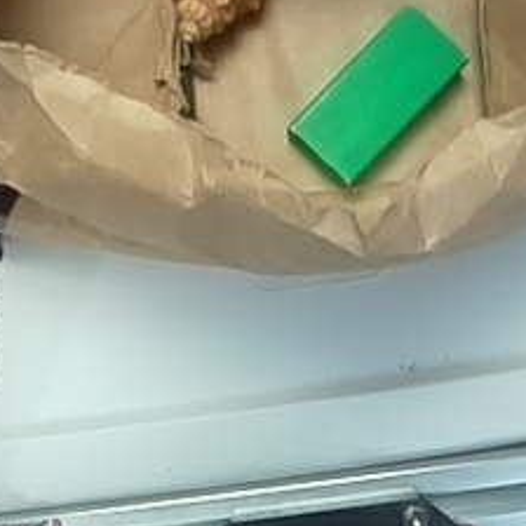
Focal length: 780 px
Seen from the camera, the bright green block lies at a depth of 0.26 m.
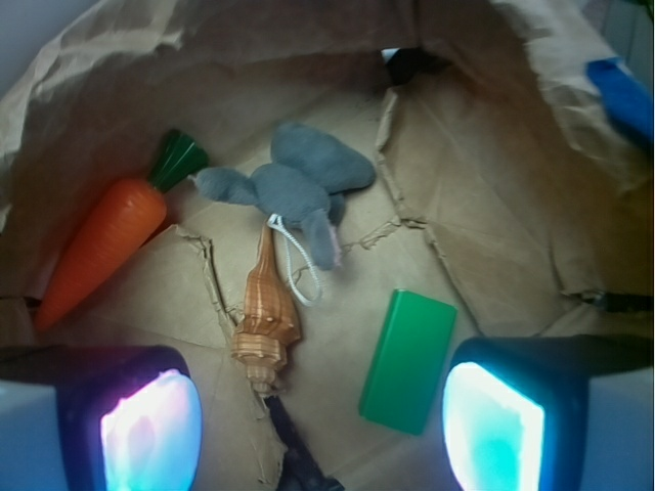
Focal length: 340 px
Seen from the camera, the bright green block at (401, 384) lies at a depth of 0.15 m.
